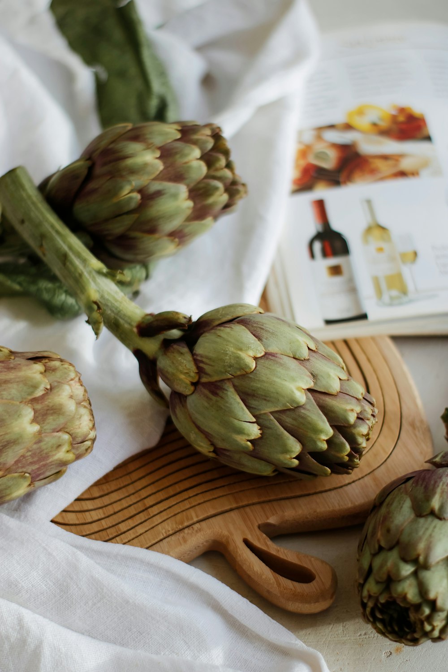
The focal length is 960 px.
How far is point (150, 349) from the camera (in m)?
0.447
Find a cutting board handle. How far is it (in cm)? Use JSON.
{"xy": [280, 572], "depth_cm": 45.4}
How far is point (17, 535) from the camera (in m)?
0.430
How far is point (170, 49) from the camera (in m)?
0.585
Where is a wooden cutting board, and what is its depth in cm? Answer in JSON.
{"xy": [258, 506], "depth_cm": 45.9}
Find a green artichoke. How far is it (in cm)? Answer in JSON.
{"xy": [265, 395], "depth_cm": 41.8}
